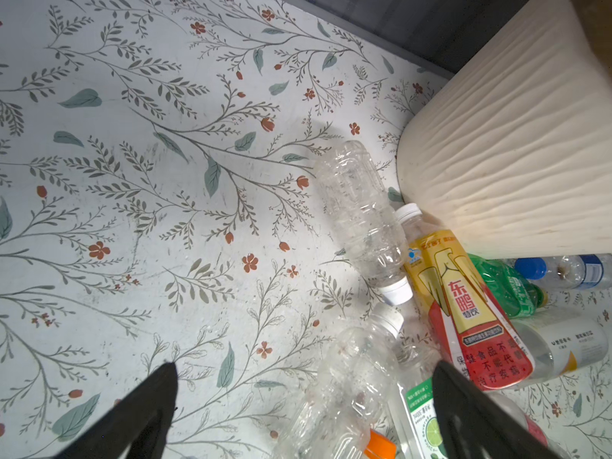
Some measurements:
Looking at this photo, would you say point (427, 310) is nearer to the camera than point (495, 404)? Return JSON. -> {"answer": false}
Depth ordering question: point (523, 45) in front of point (187, 59) relative to the camera? Return JSON. -> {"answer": true}
Could you work out the distance between point (523, 45) and point (495, 404)? (Unit: centimetres) Return JSON. -> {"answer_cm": 25.2}
What depth does the camera see point (429, 229) at? (Unit: centimetres) Return JSON. -> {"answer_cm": 29.3}
Is point (106, 252) nearer than 40 cm to the camera or not? Return JSON. -> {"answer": true}
Judging from the image, how far is point (39, 47) from point (187, 59)? (Unit: centimetres) Return JSON. -> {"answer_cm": 12.5}
If I'm looking through this camera, how far away is point (39, 47)? (Unit: centimetres) Return JSON. -> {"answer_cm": 23.3}
